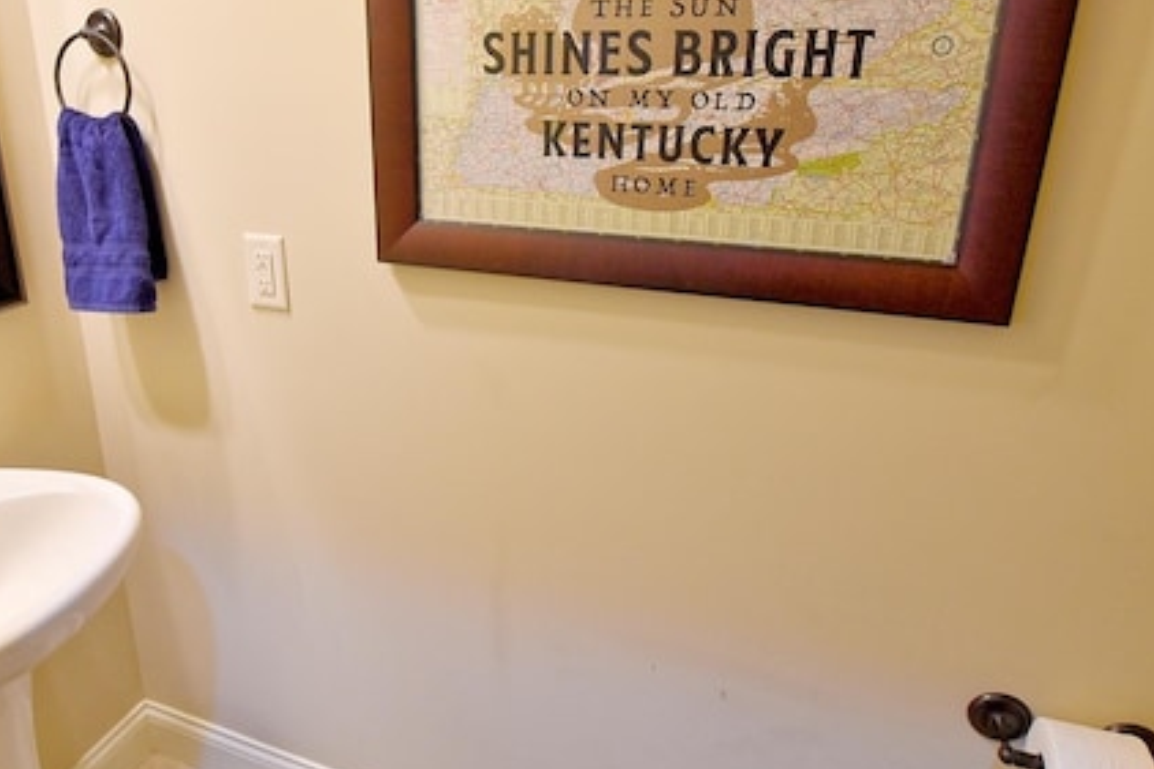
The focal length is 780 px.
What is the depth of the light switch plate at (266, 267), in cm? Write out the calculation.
Edge pixels: (263, 233), (269, 311)
Real size ≈ 12.8 cm
Size in the image = √((269 - 263)² + (311 - 233)²) = 78 px
Distance = focal length × real size / size in the image = 780 × 12.8 / 78 = 128.0 cm
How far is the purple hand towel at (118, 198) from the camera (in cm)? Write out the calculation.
Edge pixels: (99, 115), (121, 314)
Real size ≈ 33.2 cm
Size in the image = √((121 - 99)² + (314 - 115)²) = 200 px
Distance = focal length × real size / size in the image = 780 × 33.2 / 200 = 129.5 cm
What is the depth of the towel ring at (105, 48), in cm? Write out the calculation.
Edge pixels: (96, 8), (128, 114)
Real size ≈ 18.0 cm
Size in the image = √((128 - 96)² + (114 - 8)²) = 111 px
Distance = focal length × real size / size in the image = 780 × 18.0 / 111 = 126.5 cm
